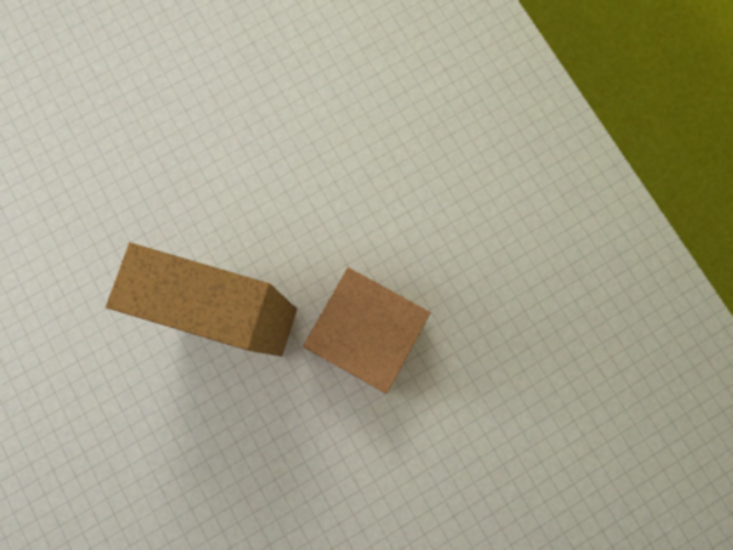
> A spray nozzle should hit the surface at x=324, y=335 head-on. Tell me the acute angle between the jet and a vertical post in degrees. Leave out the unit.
0
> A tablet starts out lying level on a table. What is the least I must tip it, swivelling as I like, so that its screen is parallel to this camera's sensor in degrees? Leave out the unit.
9
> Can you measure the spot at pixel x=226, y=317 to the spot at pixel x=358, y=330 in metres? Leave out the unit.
0.12
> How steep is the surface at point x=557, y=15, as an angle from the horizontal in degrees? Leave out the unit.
90
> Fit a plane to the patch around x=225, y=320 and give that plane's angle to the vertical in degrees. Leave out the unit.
90
